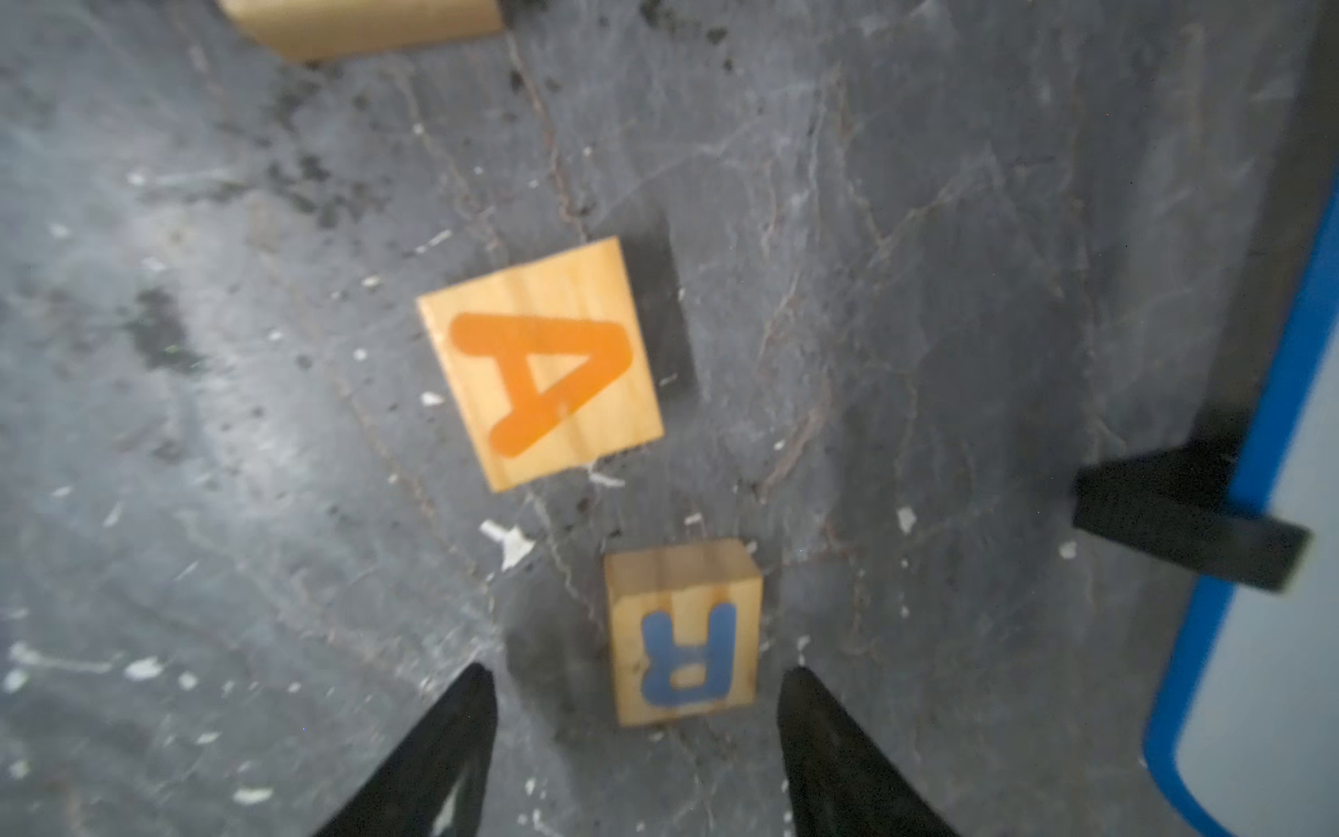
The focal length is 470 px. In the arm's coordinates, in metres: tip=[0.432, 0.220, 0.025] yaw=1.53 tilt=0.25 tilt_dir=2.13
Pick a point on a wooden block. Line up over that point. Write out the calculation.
Wooden block: pixel (537, 335)
Spot straight below the gripper: (648, 686)
Error right in the image: about -0.018 m
Error up in the image: about 0.067 m
Image right, in the arm's axes = (cos(yaw), sin(yaw)) = (cos(1.53), sin(1.53)) = (0.041, 0.999)
Image up, in the arm's axes = (-sin(yaw), cos(yaw)) = (-0.999, 0.041)
Move = error right * image right + error up * image up = -0.018 * (0.041, 0.999) + 0.067 * (-0.999, 0.041) = (-0.068, -0.015) m
Goal = tip + move = (0.432, 0.220) + (-0.068, -0.015) = (0.364, 0.205) m
Length of the move = sqrt((-0.068)^2 + (-0.015)^2) = 0.070 m
Lined up before moving (within 0.02 m)? 0.070 >= 0.02, so no
